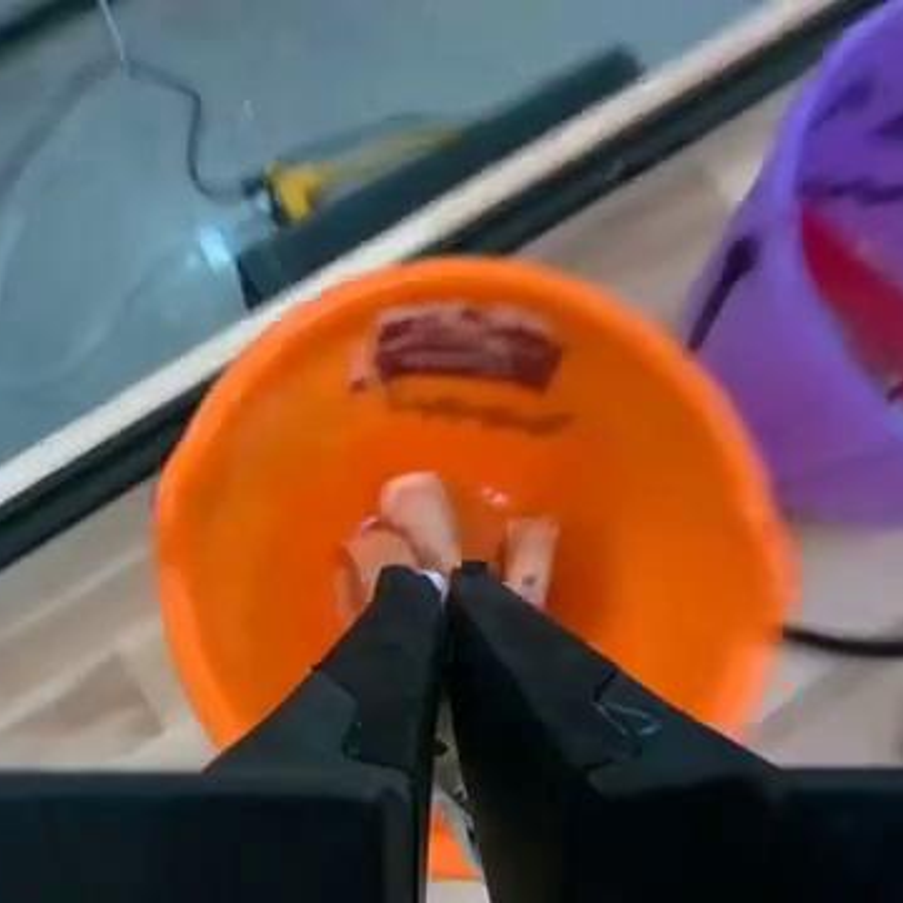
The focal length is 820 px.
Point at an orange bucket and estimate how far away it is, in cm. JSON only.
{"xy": [314, 505], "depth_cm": 30.7}
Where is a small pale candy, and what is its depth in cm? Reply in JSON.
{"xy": [412, 517], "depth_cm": 32.1}
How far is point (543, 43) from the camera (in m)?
1.400
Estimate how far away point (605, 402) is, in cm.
26.4
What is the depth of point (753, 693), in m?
0.209
